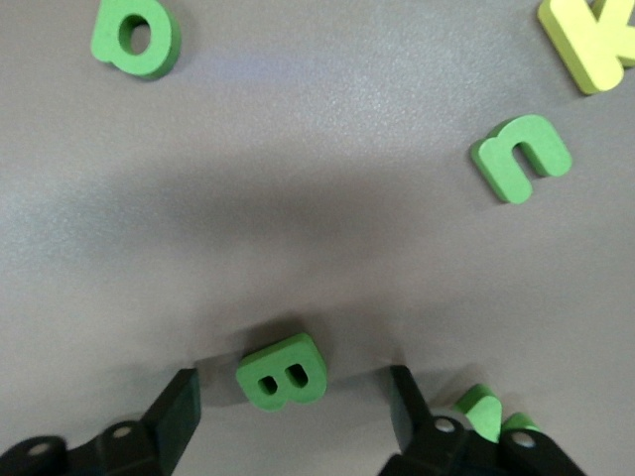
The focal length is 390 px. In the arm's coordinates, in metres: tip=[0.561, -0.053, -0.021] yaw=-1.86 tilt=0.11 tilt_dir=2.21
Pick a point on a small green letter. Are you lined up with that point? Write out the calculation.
Small green letter: pixel (120, 17)
Going straight down, the gripper lands at: (294, 379)
Error right in the image ≈ -0.049 m
Error up in the image ≈ 0.136 m
Image right, in the arm's axes = (cos(yaw), sin(yaw)) = (cos(-1.86), sin(-1.86)) = (-0.285, -0.958)
Image up, in the arm's axes = (-sin(yaw), cos(yaw)) = (0.958, -0.285)
Move = error right * image right + error up * image up = -0.049 * (-0.285, -0.958) + 0.136 * (0.958, -0.285) = (0.144, 0.008) m
New position = tip + move = (0.561, -0.053) + (0.144, 0.008) = (0.705, -0.045) m
Distance to move = sqrt(0.144^2 + 0.008^2) = 0.144 m
Lined up (within 0.02 m)? 0.144 >= 0.02, so no
